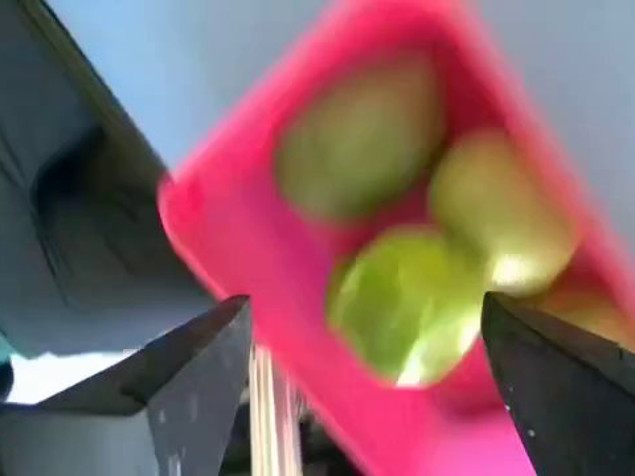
[request] depth from camera for the spot at 594,287
In centimeters, please. Answer in a sentence.
[reply] Relative to the camera, the spot at 594,287 sits at a depth of 16.9 centimeters.
[request] Which is nearest the camera out of the spot at 16,304 and the spot at 349,102? Answer in a sentence.
[reply] Weighing the spot at 16,304 against the spot at 349,102 for camera distance, the nearer is the spot at 349,102.
[request] Find the distance between the spot at 166,372 and the spot at 90,250. In centimeters, please. Answer in a sentence.
[reply] The straight-line distance between the spot at 166,372 and the spot at 90,250 is 34.4 centimeters.
[request] what depth is the spot at 556,306 at
In centimeters, please. Answer in a sentence.
[reply] From the lens, the spot at 556,306 is about 16.1 centimeters away.
[request] The spot at 594,287 is how far from the spot at 556,306 (centimeters)? Answer in a sentence.
[reply] In the real scene, the spot at 556,306 and the spot at 594,287 are separated by 2.4 centimeters, point to point.
[request] distance camera the spot at 484,261
In centimeters, please. Answer in a sentence.
[reply] The distance between the lens and the spot at 484,261 is 14.8 centimeters.
